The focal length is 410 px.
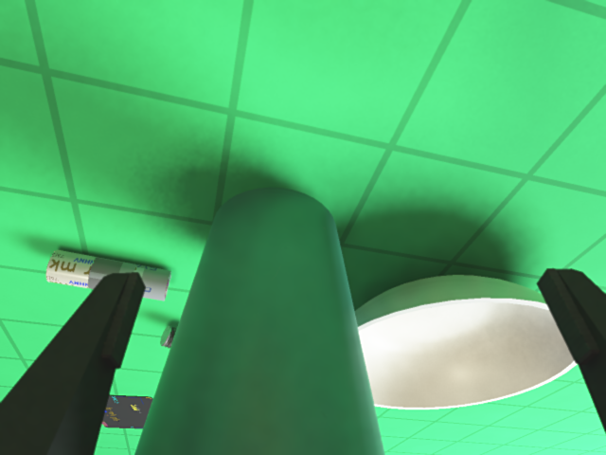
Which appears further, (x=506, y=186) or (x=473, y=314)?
(x=473, y=314)

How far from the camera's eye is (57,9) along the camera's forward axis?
10.8 centimetres

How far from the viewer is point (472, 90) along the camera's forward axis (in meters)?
0.13

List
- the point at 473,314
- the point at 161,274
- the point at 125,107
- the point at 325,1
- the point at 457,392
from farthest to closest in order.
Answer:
the point at 457,392 > the point at 473,314 > the point at 161,274 > the point at 125,107 > the point at 325,1

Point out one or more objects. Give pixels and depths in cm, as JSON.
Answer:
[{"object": "bowl", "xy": [458, 342], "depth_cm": 24.2}, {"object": "battery", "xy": [98, 267], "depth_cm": 17.9}, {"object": "card", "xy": [127, 411], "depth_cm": 34.6}, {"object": "cup", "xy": [266, 341], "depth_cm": 10.7}]

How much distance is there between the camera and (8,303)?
21.7 cm

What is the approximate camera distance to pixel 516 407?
1.129 ft

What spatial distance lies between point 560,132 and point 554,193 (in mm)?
31

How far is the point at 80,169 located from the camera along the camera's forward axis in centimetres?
14.8

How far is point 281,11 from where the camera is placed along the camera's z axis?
0.356 feet

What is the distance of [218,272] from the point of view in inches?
5.09

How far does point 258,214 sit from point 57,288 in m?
0.13

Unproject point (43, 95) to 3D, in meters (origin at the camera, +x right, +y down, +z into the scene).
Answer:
(-0.081, -0.041, 0.126)

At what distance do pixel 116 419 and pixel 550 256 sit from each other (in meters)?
0.36

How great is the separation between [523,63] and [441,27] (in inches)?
1.13

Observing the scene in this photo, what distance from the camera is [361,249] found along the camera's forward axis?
7.25 inches

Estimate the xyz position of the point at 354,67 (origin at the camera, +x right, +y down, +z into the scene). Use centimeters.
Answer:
(1.5, -4.7, 12.0)

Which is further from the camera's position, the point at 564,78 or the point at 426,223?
the point at 426,223
